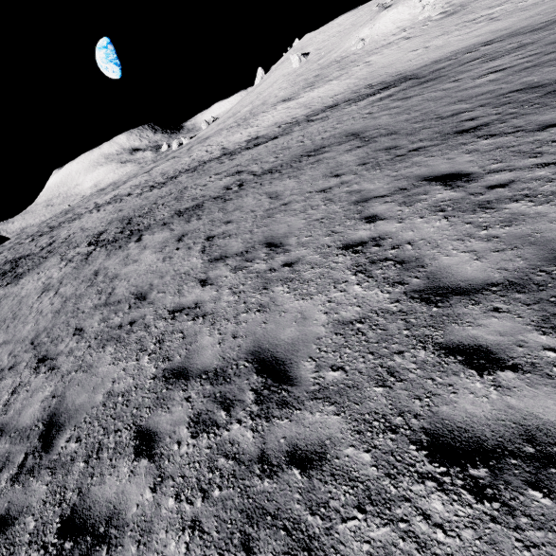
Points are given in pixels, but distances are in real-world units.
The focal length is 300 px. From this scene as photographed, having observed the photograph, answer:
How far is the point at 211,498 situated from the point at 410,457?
195 cm

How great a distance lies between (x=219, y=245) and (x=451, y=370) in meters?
7.41

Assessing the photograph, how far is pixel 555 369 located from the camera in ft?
8.98

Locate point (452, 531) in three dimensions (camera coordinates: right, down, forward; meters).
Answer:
(1.20, 1.76, 2.10)

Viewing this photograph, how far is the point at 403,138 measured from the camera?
10.6 meters

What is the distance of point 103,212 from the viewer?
112 ft

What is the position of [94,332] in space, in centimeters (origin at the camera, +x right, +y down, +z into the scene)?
(-480, 144, 772)

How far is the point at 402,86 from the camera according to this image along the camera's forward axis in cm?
1956

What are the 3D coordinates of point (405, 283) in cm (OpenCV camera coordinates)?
(188, 9, 453)

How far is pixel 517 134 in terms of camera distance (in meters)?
7.23

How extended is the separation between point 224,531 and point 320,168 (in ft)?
37.6

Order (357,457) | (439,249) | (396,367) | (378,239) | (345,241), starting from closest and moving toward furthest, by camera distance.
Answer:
(357,457), (396,367), (439,249), (378,239), (345,241)

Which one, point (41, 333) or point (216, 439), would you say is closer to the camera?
point (216, 439)

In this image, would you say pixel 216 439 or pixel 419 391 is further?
pixel 216 439

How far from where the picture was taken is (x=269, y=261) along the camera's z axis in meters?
6.98

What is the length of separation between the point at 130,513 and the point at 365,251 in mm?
5095

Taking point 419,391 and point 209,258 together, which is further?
point 209,258

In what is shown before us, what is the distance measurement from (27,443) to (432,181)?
9430 millimetres

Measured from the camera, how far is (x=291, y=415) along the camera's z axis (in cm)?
341

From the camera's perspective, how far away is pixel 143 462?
3670 mm

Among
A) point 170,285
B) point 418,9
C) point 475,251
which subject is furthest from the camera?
point 418,9

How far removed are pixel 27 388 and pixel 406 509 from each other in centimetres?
803

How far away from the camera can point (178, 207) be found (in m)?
17.3
